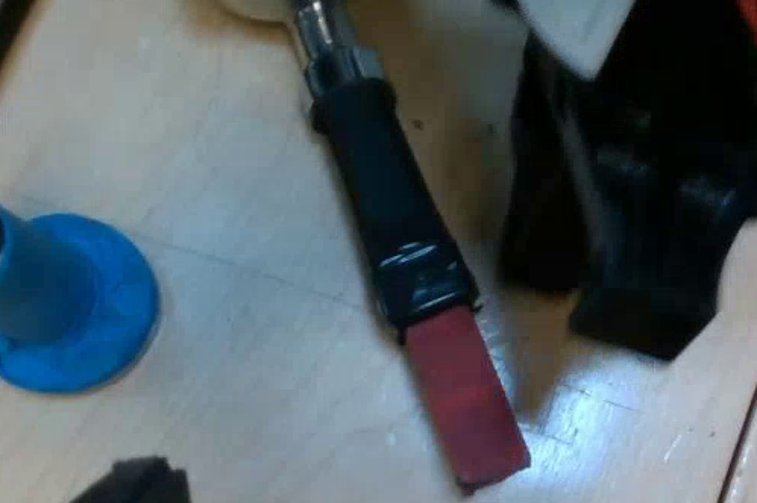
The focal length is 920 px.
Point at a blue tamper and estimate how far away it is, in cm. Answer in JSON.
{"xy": [55, 296], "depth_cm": 22.7}
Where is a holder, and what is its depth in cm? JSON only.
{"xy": [328, 38], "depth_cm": 26.9}
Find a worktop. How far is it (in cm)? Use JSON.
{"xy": [199, 152], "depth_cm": 27.9}
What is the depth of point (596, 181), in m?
0.17
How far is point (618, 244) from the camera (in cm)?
15.8
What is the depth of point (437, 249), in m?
0.25
